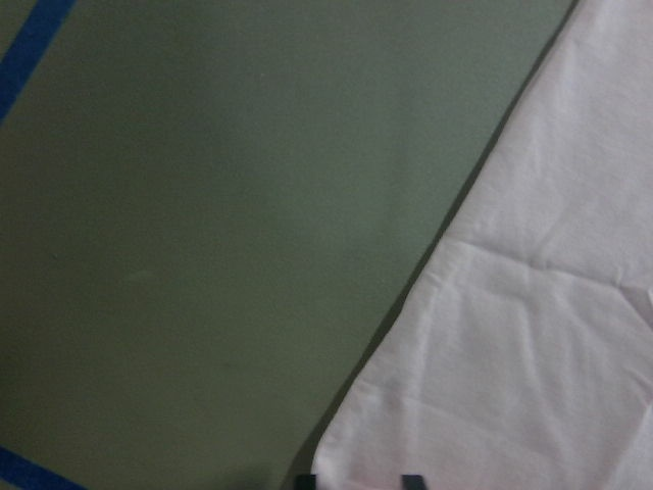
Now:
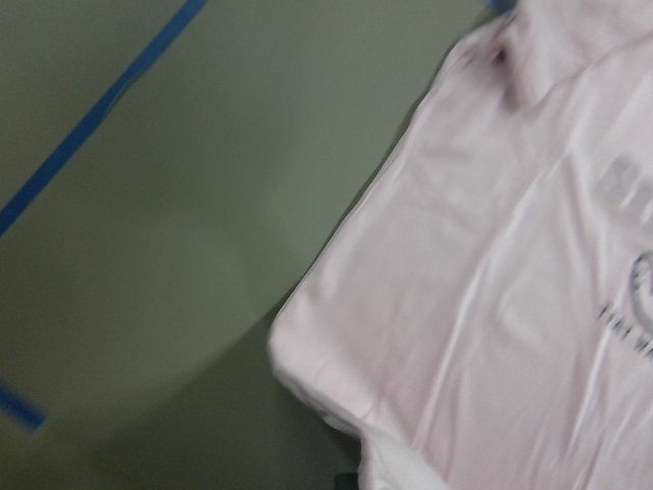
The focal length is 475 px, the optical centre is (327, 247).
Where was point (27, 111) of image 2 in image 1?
out of view
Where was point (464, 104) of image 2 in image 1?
out of view
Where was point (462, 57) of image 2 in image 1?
out of view
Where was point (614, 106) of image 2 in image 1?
out of view
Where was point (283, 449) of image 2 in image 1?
out of view
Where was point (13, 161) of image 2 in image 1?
out of view
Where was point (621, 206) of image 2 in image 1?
out of view
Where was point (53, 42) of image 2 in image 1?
out of view
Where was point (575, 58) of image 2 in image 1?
out of view
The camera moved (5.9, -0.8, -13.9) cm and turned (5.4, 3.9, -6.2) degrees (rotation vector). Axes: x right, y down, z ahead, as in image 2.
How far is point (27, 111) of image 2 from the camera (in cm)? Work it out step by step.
In image 1: out of view, so can't triangulate
Depth by eye ≈ 28.8 cm
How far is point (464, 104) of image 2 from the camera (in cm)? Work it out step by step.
In image 1: out of view, so can't triangulate
Depth by eye ≈ 33.8 cm
